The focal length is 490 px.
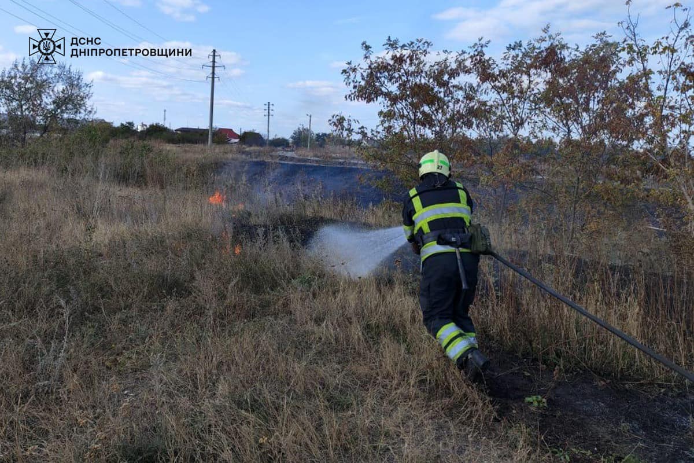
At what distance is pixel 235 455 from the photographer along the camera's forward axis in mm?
2611

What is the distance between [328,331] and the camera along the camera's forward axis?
168 inches

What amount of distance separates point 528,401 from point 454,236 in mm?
1223

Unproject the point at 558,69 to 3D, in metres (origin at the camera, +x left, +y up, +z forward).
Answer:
(-2.67, 2.05, 6.17)

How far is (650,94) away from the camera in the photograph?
18.2 ft

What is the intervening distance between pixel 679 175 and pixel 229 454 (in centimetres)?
514

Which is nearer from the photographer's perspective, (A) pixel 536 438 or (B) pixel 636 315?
(A) pixel 536 438

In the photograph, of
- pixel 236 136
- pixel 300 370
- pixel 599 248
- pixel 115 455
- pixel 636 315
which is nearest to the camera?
pixel 115 455

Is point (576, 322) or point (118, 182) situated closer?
point (576, 322)

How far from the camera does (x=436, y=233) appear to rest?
11.8 feet

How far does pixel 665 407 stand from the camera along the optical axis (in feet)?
11.0

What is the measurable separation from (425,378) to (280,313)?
6.01ft

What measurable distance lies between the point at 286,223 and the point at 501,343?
17.2 ft

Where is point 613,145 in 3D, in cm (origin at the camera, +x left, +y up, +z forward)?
(-331, 107, 607)

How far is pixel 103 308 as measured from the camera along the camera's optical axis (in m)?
4.42

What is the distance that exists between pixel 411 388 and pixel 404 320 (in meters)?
1.19

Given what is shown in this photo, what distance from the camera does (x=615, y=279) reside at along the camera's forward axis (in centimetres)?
461

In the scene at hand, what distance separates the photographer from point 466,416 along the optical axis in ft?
10.2

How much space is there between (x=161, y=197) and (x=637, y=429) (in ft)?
27.6

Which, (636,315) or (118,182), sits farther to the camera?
(118,182)

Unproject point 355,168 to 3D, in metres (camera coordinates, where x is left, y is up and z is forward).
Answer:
(-0.34, 2.54, 19.83)

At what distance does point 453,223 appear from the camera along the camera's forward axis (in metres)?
3.62

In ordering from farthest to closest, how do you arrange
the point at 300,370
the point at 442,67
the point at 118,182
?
the point at 118,182 → the point at 442,67 → the point at 300,370
